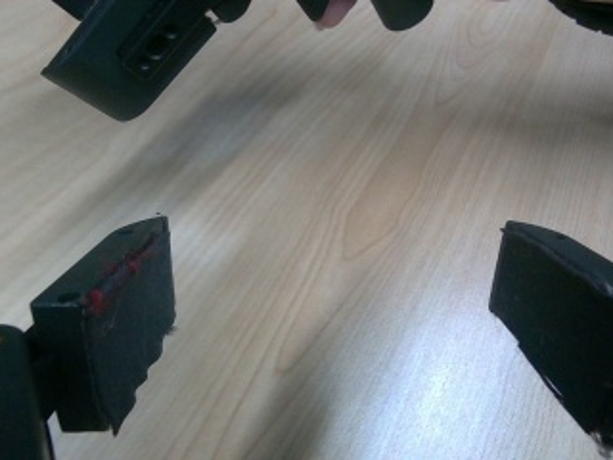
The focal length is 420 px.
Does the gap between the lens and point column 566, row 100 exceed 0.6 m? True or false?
false
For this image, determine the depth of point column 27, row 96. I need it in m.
0.215 m
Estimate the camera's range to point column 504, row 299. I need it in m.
0.099 m
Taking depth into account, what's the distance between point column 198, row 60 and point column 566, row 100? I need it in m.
0.239 m
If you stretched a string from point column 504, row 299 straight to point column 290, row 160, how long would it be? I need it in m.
0.141 m
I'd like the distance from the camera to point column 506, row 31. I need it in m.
0.313 m
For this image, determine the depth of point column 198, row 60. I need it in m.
0.249 m
